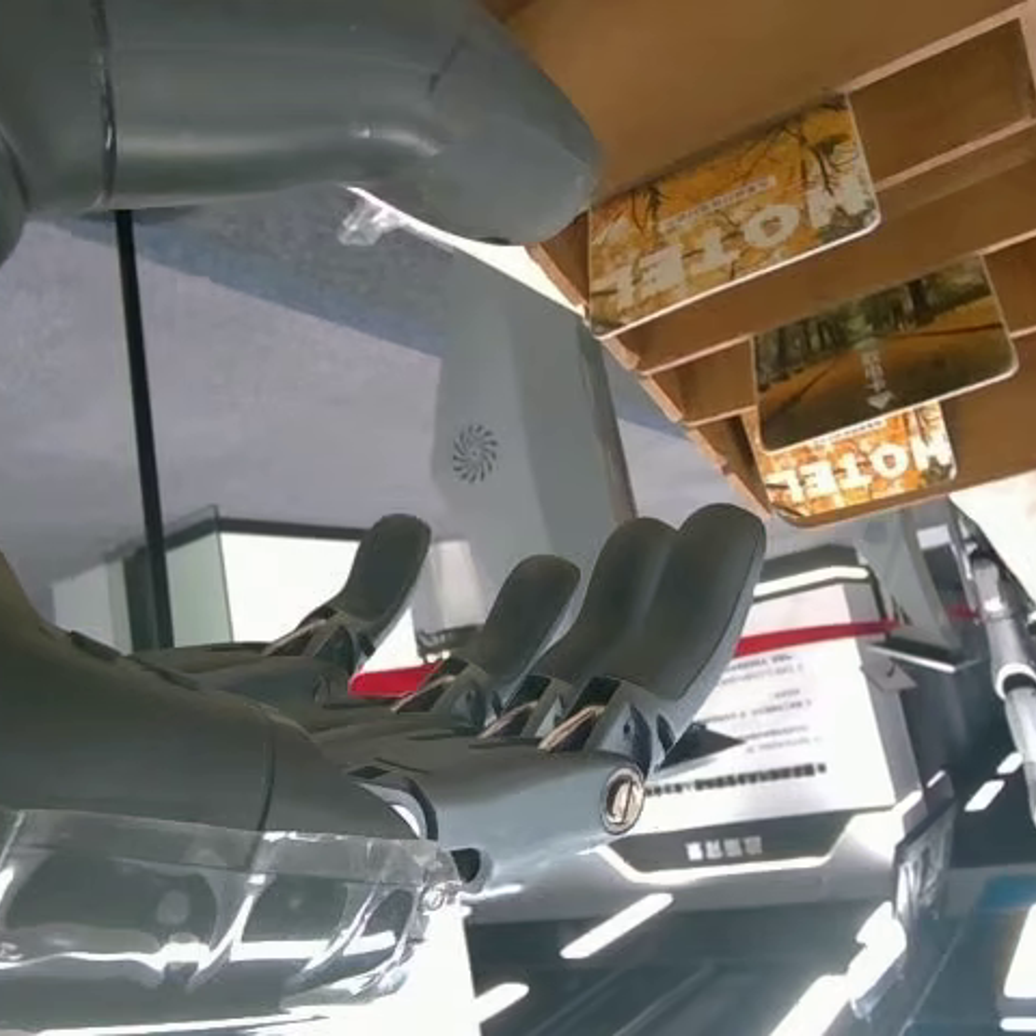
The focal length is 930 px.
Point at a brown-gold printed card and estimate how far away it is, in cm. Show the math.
Location: (873, 462)
Opposite edges: (767, 491), (951, 445)
Size in pixels = √((951 − 767)² + (491 − 445)²) = 190 px
Real size ≈ 5.1 cm
Distance from the camera = focal length × real size / size in pixels = 930 × 5.1 / 190 = 25.0 cm
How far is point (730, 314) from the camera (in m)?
0.216
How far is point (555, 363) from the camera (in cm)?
144.4
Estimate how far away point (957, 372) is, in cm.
18.1
